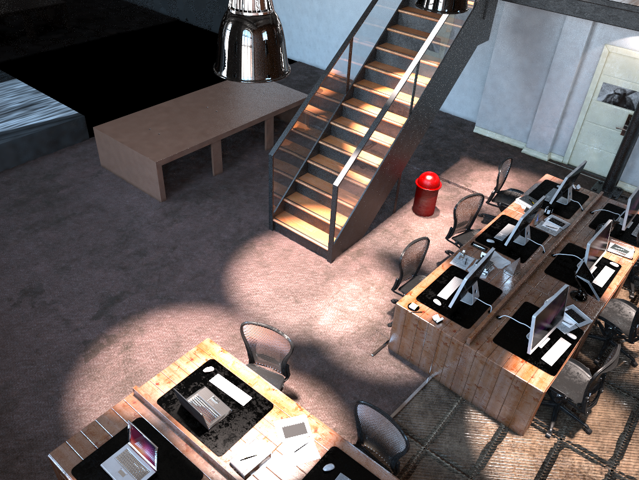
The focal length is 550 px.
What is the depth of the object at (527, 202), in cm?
796.9
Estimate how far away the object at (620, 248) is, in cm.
717.5
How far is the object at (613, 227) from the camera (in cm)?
729.2
